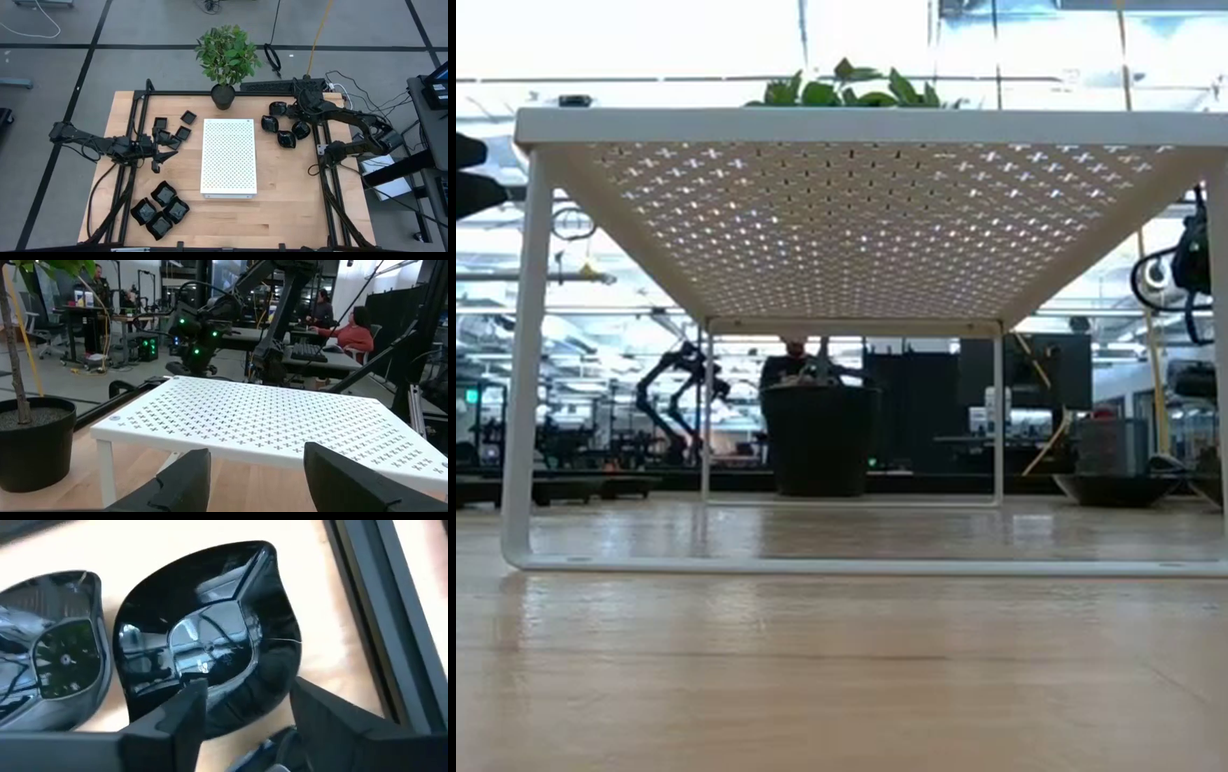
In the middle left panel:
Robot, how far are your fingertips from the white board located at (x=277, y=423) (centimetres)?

17.1cm

